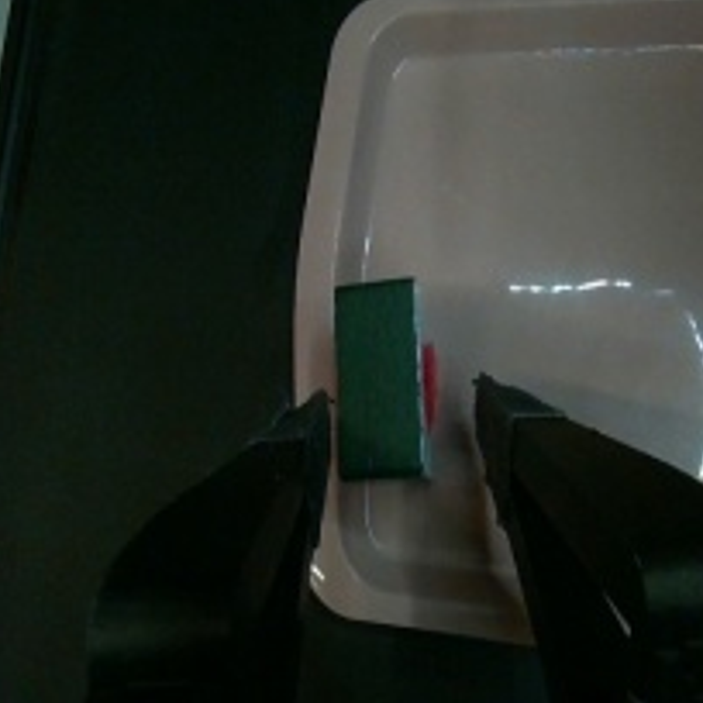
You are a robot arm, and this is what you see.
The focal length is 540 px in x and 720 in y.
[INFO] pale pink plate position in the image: column 570, row 153
